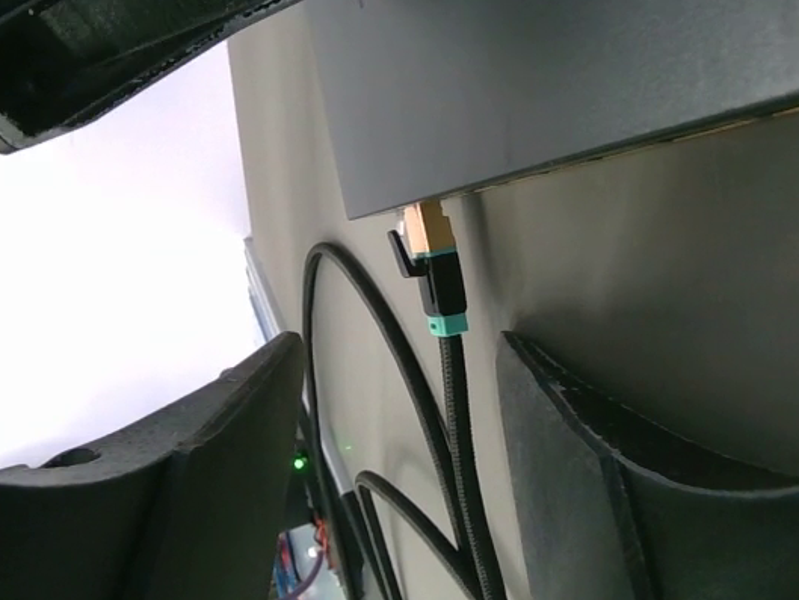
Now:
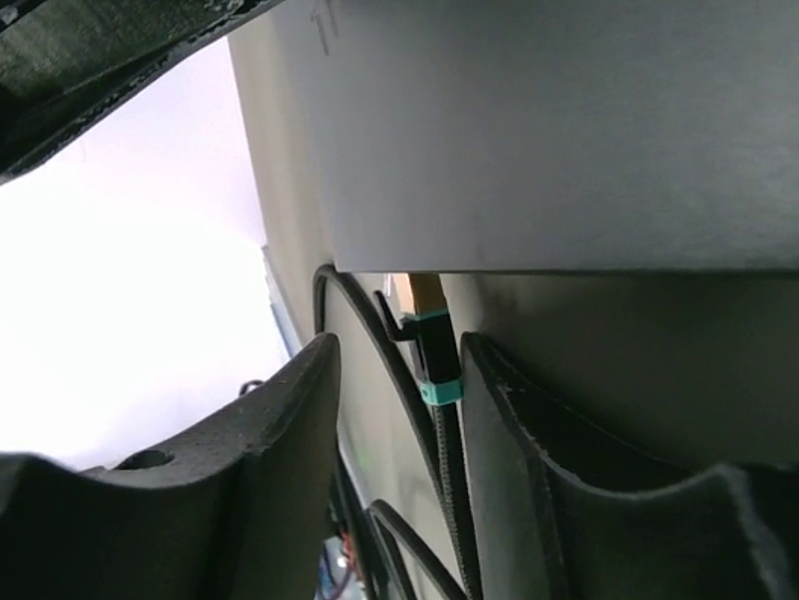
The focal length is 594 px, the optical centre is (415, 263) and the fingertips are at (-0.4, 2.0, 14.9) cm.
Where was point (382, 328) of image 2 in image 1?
[381, 298]
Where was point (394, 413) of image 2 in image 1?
[386, 384]
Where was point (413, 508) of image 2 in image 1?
[399, 479]
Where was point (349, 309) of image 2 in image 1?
[345, 281]
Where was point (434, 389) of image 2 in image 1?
[443, 321]
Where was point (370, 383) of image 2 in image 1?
[361, 357]
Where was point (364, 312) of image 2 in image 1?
[361, 282]
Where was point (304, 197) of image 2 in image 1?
[301, 182]
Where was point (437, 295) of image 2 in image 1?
[448, 235]
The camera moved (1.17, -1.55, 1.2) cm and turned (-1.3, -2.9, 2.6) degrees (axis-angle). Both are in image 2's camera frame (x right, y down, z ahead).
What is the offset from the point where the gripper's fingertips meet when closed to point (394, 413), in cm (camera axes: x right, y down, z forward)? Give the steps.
Same point in image 1: (386, 384)
Lens distortion: small
Without the rotation = (386, 384) rotated by (1.3, 2.9, -2.6) degrees = (421, 370)
Disparity in y = 370 - 413 = -43 px
Pixels from centre = 370 - 263 = 107 px
Depth = (focal length · move down - pixels from centre · move ahead) / disparity = (594 · (-1.55) - 107 · 1.2) / (-43) = (-920.7 - 128.4) / (-43) = -1049.1 / (-43) = 24.4 cm
Right of the camera = (x - centre x) · depth / focal length = (394 - 415) · 24.4 / 594 = -0.9 cm
Down from the camera = (y - centre y) · depth / focal length = (413 - 263) · 24.4 / 594 = 6.2 cm
From the fingertips = (right, down, depth) - fingertips = (-0.9, 6.2, 24.4) - (-0.4, 2.0, 14.9) = (-0.5, 4.2, 9.5) cm
Between the fingers? no
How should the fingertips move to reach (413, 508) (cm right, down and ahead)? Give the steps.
Same point in image 1: (399, 479)
Lens distortion: small
Without the rotation = (399, 479) rotated by (1.3, 2.9, -2.6) degrees = (439, 464)
Disparity in y = 464 - 508 = -44 px
Pixels from centre = 464 - 263 = 201 px
Depth = (focal length · move down - pixels from centre · move ahead) / disparity = (594 · (-1.55) - 201 · 1.2) / (-44) = (-920.7 - 241.2) / (-44) = -1161.9 / (-44) = 26.4 cm
Right of the camera = (x - centre x) · depth / focal length = (413 - 415) · 26.4 / 594 = -0.1 cm
Down from the camera = (y - centre y) · depth / focal length = (508 - 263) · 26.4 / 594 = 10.9 cm
From the fingertips = (right, down, depth) - fingertips = (-0.1, 10.9, 26.4) - (-0.4, 2.0, 14.9) = (0.3, 8.9, 11.5) cm
Between the fingers? no
